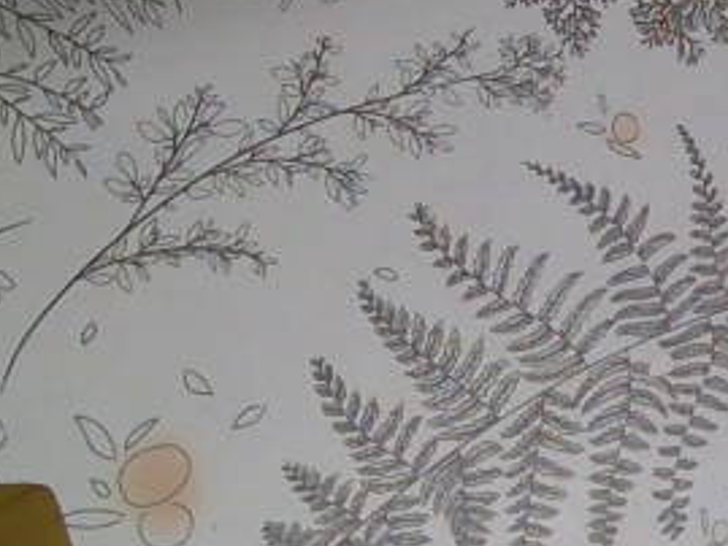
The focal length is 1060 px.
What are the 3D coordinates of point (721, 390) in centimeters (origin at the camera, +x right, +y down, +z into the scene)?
(8.9, 3.0, 25.9)

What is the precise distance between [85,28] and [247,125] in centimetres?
3.5

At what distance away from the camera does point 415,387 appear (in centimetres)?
23.1

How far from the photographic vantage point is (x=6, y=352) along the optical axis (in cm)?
20.4

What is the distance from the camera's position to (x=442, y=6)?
8.90 inches

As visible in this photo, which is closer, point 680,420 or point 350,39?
point 350,39

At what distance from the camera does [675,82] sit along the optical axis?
0.813 feet

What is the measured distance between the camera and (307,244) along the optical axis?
0.725ft

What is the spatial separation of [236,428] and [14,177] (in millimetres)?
63

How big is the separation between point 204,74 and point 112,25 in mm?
19

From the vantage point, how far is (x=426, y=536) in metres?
0.234

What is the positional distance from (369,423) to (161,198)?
0.063 m

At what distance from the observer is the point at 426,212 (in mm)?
229

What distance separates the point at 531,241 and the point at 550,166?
0.059ft

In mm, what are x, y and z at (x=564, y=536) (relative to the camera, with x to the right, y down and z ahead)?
(46, 60, 246)

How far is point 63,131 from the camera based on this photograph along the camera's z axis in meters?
0.204

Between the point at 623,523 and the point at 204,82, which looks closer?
the point at 204,82

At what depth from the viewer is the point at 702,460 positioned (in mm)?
258

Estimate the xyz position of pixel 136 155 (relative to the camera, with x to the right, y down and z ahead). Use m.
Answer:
(-0.042, -0.023, 0.208)

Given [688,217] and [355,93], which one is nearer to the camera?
[355,93]

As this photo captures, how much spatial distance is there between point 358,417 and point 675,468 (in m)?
0.083
